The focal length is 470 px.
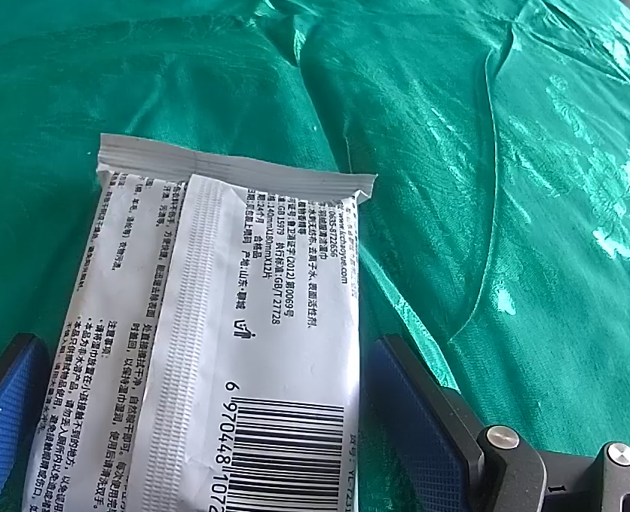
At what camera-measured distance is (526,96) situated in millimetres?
218

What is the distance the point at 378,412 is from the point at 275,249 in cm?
4.9

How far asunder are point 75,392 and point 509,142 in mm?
190

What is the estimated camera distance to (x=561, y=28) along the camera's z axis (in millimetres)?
289

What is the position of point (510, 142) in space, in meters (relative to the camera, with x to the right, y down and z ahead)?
(0.090, -0.047, 0.192)

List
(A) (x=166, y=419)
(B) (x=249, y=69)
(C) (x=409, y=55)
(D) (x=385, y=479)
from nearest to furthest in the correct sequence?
(A) (x=166, y=419) → (D) (x=385, y=479) → (B) (x=249, y=69) → (C) (x=409, y=55)

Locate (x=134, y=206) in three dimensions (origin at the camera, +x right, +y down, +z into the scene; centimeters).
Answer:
(-4.8, -1.3, 11.7)

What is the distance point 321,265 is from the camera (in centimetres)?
11.8

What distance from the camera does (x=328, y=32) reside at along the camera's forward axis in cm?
21.6

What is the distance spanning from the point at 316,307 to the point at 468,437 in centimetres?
4.9

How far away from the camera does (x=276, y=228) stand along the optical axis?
12.1 centimetres

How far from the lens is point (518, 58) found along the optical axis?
0.241 m

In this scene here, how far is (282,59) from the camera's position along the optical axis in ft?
0.640

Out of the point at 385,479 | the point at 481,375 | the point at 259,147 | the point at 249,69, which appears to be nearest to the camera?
the point at 385,479

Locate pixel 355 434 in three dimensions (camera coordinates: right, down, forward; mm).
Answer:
(10, 39, 96)

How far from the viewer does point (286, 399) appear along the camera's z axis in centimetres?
9.6

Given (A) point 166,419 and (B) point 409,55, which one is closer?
(A) point 166,419

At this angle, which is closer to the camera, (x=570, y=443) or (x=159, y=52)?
(x=570, y=443)

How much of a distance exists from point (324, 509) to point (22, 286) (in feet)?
0.339

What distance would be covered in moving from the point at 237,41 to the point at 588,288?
0.608ft

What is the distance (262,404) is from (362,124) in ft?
0.394

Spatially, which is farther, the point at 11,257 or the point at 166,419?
the point at 11,257

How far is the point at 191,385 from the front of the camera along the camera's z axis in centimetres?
9.2
